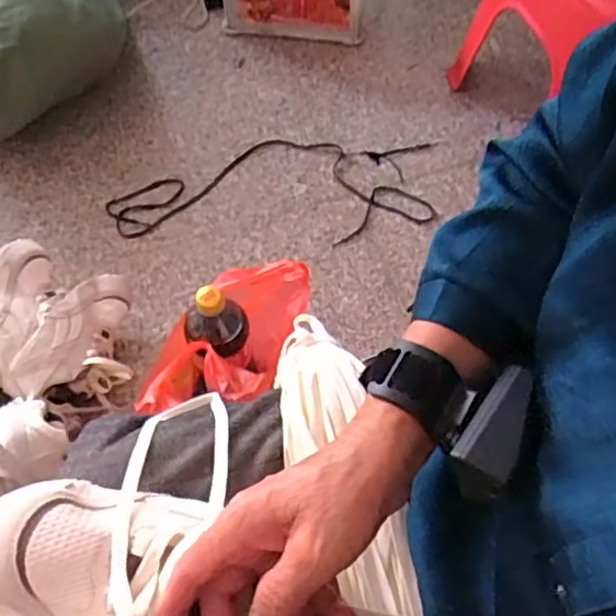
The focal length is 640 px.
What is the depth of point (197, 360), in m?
0.75
